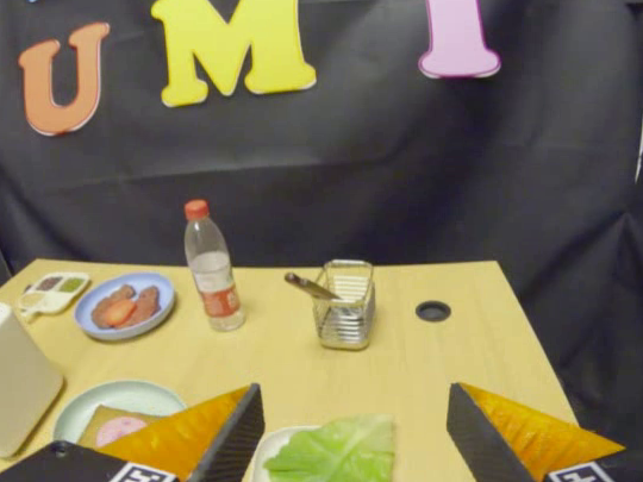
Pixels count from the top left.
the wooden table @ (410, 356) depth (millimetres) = 475
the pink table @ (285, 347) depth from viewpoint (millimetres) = no pink table in this image
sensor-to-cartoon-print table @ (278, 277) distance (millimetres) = not found
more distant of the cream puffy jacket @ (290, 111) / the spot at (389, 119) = cream puffy jacket not visible
